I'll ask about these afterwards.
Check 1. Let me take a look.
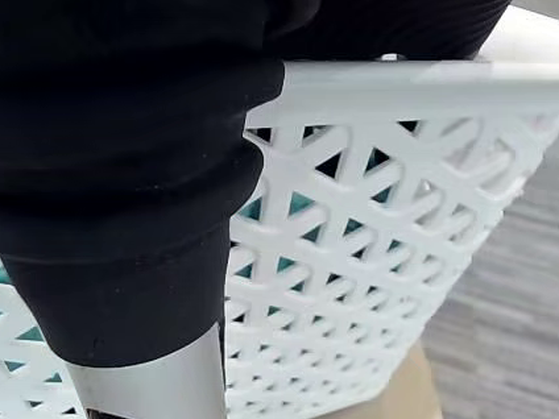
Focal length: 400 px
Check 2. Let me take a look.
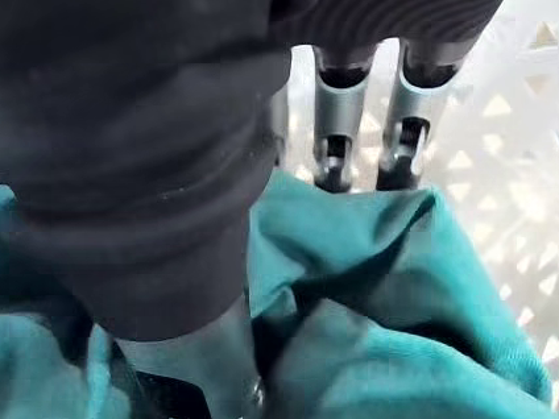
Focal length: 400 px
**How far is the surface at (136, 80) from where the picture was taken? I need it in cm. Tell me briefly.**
Around 4.7 cm.

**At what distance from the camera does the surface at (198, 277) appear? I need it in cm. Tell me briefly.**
About 6.1 cm.

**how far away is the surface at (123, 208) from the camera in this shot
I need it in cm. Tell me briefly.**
Looks like 5.7 cm.

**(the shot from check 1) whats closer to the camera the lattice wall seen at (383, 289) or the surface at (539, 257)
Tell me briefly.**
Should be the lattice wall seen at (383, 289).

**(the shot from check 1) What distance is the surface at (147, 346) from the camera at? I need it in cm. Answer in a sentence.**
It's 7.2 cm away.

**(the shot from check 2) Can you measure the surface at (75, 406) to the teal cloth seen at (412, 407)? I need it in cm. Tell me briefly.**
6.9 cm

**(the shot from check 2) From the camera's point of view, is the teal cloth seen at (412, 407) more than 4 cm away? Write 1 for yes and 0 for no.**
1

